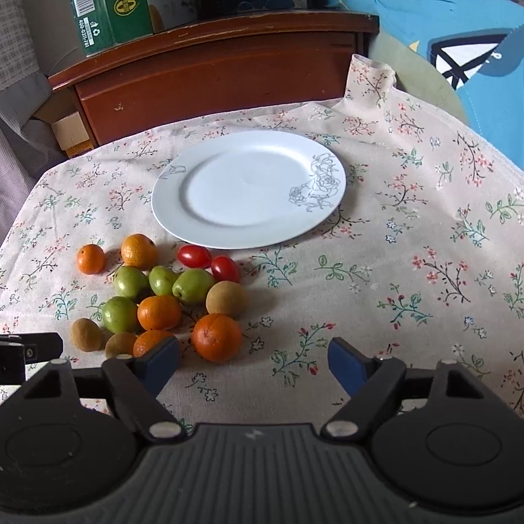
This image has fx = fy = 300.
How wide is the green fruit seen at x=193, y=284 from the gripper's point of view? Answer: Approximately 2.4 cm.
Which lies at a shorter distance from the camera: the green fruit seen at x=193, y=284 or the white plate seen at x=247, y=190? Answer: The green fruit, it seems.
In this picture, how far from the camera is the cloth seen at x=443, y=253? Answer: The depth is 22.2 cm.
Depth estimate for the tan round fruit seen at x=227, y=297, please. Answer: I'd say 20.3 cm.
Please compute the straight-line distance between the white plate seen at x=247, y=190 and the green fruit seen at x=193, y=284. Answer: The distance is about 13.6 cm.
